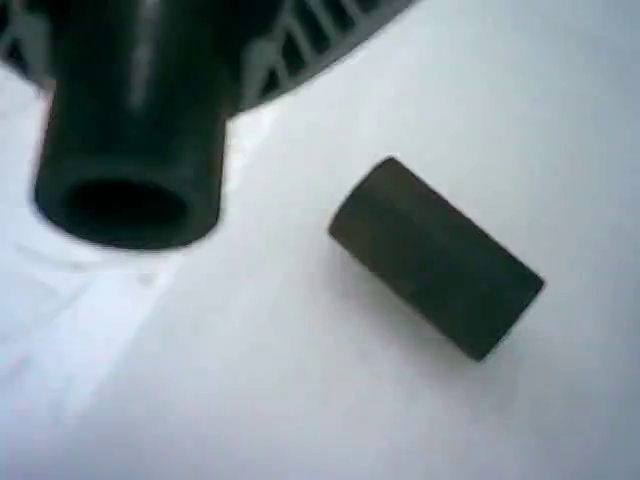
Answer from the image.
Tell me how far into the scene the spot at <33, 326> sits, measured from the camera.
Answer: Around 22.8 centimetres.
